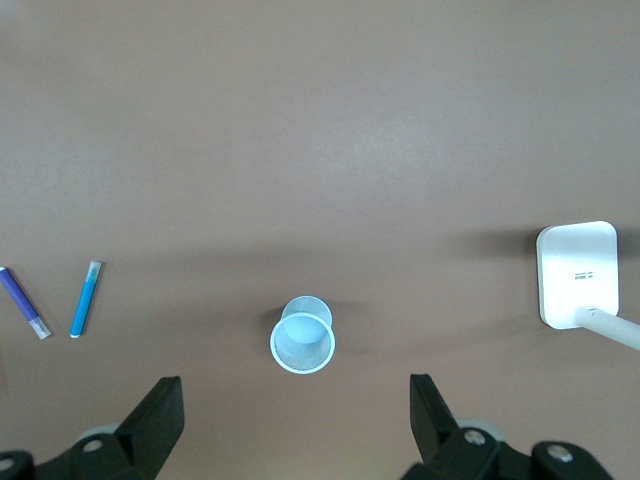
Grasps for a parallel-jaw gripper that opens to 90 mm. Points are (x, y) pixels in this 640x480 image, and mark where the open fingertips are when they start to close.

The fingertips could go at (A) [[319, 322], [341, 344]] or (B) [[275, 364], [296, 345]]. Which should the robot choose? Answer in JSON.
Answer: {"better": "B", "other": "slips"}

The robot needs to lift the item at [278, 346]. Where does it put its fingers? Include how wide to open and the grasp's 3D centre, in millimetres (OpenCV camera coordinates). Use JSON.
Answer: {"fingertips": [[314, 336], [346, 330]], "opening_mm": 47, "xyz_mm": [12, 133, 561]}

